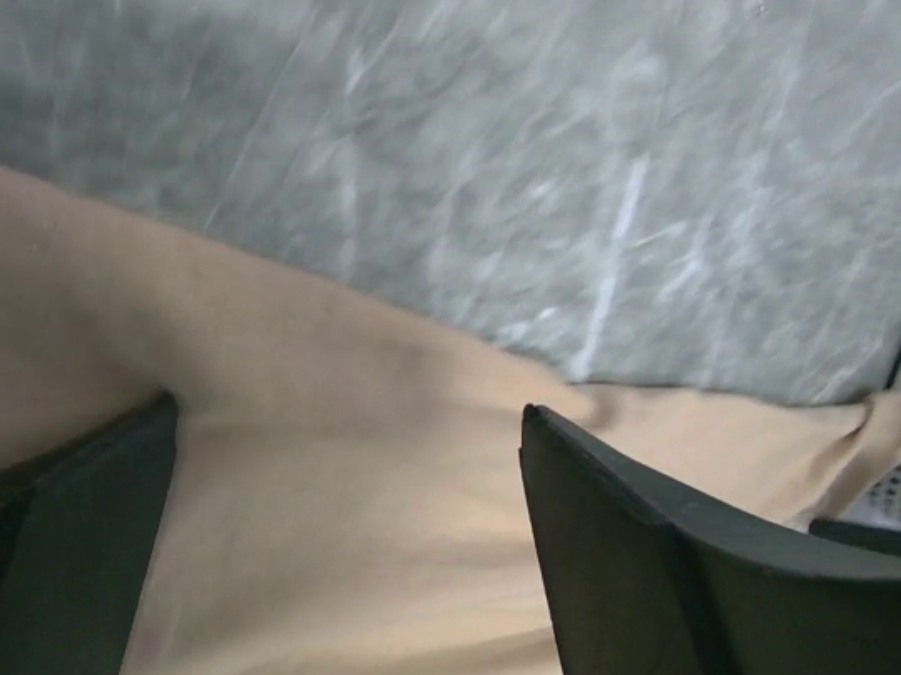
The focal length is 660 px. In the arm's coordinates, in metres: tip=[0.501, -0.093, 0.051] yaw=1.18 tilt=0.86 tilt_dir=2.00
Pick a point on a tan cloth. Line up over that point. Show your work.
Tan cloth: at (343, 583)
Where the gripper would land: (293, 386)
Offset right in the picture ≈ 0.014 m
Offset up in the picture ≈ -0.066 m
Picture right, in the arm's axes = (cos(yaw), sin(yaw)) = (cos(1.18), sin(1.18)) = (0.381, 0.925)
Picture up, in the arm's axes = (-sin(yaw), cos(yaw)) = (-0.925, 0.381)
Move = offset right * picture right + offset up * picture up = 0.014 * (0.381, 0.925) + (-0.066) * (-0.925, 0.381) = (0.066, -0.012) m
Target = tip + move = (0.501, -0.093) + (0.066, -0.012) = (0.567, -0.105) m
Length of the move = sqrt(0.066^2 + (-0.012)^2) = 0.067 m
Lined up before the move (within 0.02 m)? 0.067 >= 0.02, so no
